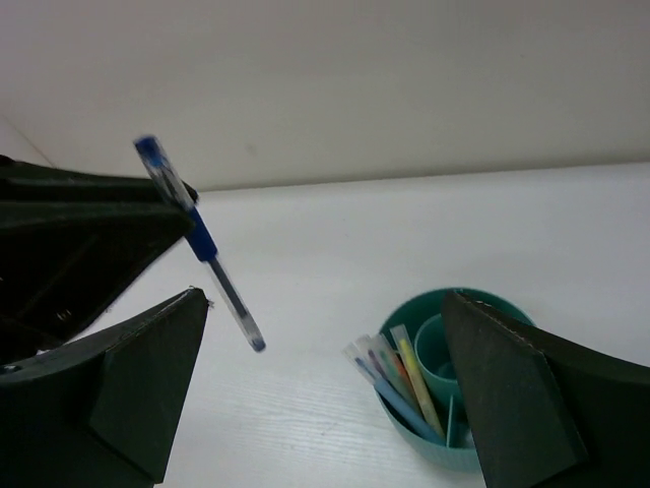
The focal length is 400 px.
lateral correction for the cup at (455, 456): right
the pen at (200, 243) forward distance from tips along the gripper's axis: 1.4 inches
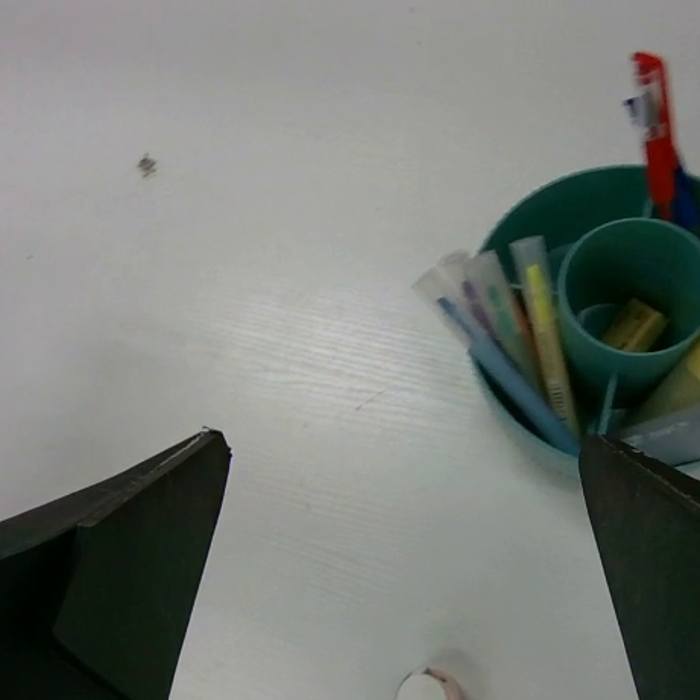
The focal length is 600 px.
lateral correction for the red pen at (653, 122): right
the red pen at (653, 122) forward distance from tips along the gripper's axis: 6.3 inches
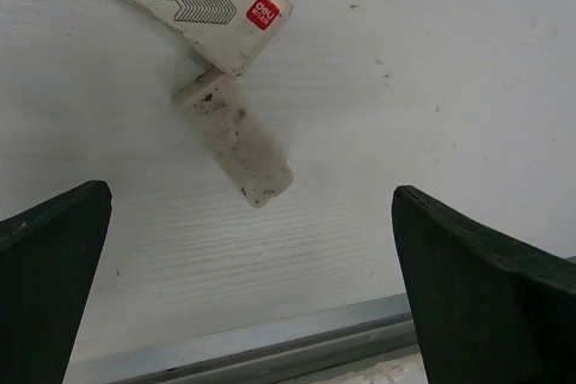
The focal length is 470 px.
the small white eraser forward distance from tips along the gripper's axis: 0.9 inches
